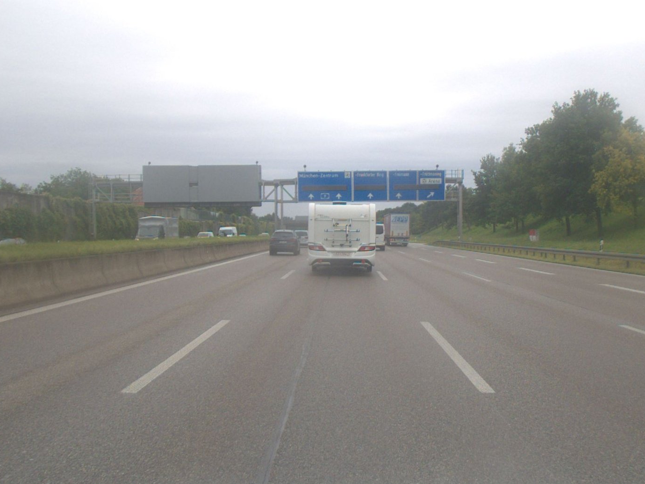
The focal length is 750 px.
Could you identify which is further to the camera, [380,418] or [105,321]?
[105,321]

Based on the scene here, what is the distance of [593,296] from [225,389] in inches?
556

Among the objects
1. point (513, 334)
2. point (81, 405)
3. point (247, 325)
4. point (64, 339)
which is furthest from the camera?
point (247, 325)

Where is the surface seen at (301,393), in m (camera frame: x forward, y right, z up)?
(7.45, -0.20, -1.41)

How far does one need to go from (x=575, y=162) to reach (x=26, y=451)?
223 feet

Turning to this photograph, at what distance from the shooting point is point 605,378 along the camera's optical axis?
26.8 ft

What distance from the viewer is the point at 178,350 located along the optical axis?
32.7 feet

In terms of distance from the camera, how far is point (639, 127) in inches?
2812

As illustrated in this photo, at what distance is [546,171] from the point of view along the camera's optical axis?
234ft

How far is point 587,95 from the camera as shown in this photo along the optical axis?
70409mm

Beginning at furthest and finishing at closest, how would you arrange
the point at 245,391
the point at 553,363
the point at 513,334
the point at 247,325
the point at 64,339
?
the point at 247,325 → the point at 513,334 → the point at 64,339 → the point at 553,363 → the point at 245,391

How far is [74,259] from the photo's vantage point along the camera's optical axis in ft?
61.2

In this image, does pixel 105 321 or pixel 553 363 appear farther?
pixel 105 321

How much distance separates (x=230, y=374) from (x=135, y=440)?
2.58 m

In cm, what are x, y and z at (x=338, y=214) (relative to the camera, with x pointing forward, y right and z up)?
(2600, 55, 91)

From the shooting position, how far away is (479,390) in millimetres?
7451

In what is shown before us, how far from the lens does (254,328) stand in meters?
12.3

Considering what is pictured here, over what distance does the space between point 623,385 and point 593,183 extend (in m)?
62.7

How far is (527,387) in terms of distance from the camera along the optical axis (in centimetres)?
762

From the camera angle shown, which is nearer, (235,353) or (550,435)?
(550,435)

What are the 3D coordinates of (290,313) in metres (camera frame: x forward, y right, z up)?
(14.58, -0.62, -1.31)

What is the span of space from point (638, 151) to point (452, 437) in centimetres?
6452

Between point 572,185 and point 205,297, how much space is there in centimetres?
5692
